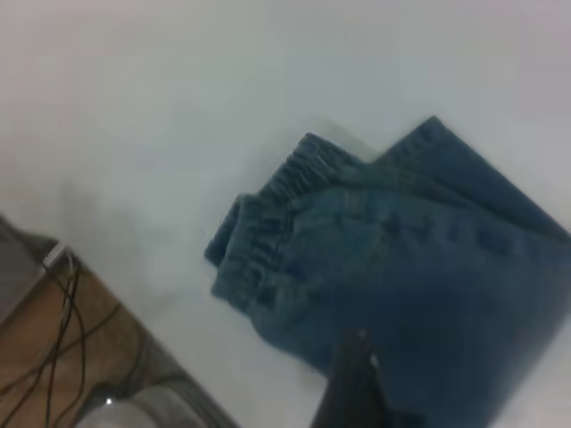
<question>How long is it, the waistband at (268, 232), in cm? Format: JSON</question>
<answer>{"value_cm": 9.6}</answer>
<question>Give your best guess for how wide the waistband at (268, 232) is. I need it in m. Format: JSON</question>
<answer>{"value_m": 0.050}</answer>
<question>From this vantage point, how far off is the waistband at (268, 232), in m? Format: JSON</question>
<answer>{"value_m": 0.489}</answer>
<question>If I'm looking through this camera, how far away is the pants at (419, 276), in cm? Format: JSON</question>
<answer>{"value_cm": 45.9}</answer>
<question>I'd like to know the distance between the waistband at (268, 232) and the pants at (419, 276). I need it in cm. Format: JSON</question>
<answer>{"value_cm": 13.7}</answer>
